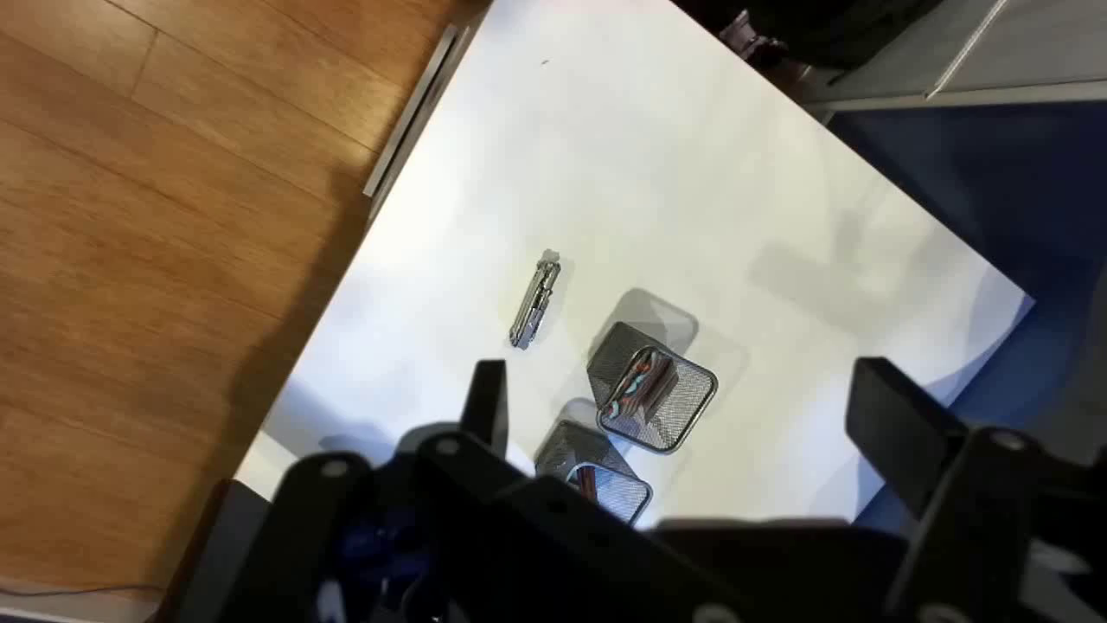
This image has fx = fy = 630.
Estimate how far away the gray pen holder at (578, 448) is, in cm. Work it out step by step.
Actual size: about 13.4 cm
Edge pixels: (546, 441), (650, 498)
Size in pixels = sqrt((650 - 546)^2 + (498 - 441)^2) = 119 px
Depth = focal length * actual size / size in pixels = 630 * 13.4 / 119 = 70.9 cm
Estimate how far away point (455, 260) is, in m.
0.629
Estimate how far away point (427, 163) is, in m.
0.589
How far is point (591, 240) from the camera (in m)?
0.649
